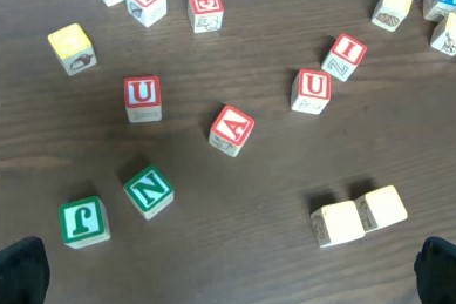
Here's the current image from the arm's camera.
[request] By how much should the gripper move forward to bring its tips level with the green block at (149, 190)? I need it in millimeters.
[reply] Approx. 175 mm
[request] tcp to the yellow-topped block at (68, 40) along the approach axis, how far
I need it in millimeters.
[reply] Approx. 273 mm
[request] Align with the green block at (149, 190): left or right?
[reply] Left
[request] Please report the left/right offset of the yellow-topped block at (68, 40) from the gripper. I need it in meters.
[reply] 0.146 m to the left
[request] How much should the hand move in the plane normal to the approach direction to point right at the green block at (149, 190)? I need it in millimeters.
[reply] 62 mm to the left; 106 mm down
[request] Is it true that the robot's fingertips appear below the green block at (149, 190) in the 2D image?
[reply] Yes
